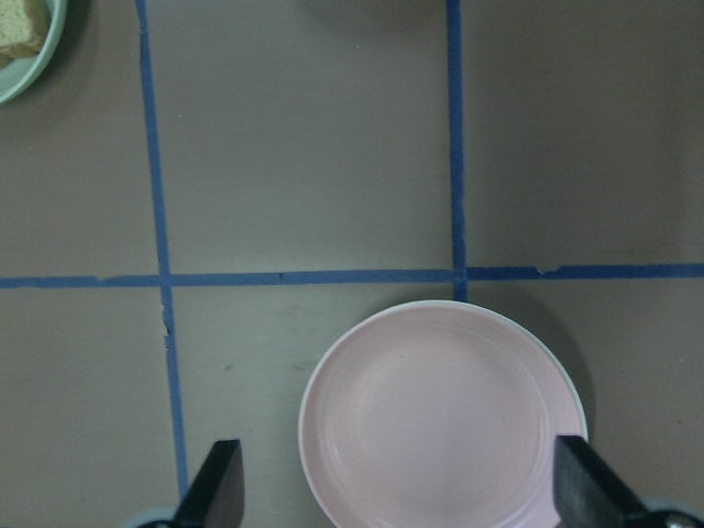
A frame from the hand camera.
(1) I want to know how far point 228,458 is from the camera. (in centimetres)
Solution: around 13.4cm
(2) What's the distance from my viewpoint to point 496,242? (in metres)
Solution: around 0.379m
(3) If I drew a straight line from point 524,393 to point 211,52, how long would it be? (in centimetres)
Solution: around 35.6cm
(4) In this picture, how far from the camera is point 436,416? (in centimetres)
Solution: around 39.7cm
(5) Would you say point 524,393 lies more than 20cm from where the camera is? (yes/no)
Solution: yes
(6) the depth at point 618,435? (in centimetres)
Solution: around 37.8cm
